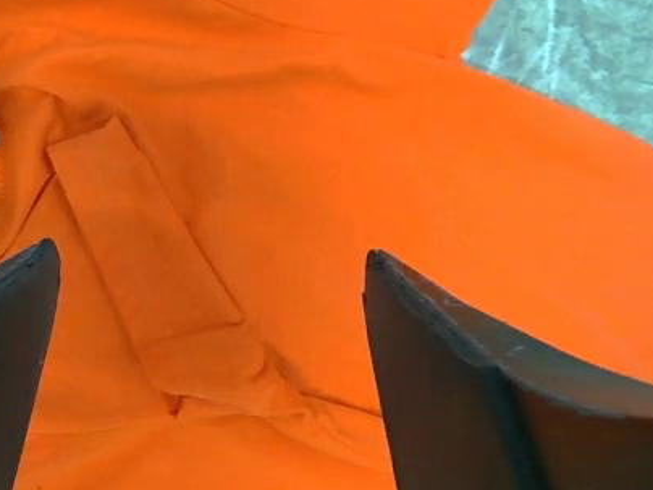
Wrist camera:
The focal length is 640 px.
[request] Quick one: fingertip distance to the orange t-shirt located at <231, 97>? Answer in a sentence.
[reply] The orange t-shirt located at <231, 97> is located 16.6 cm from the end effector's fingertips.
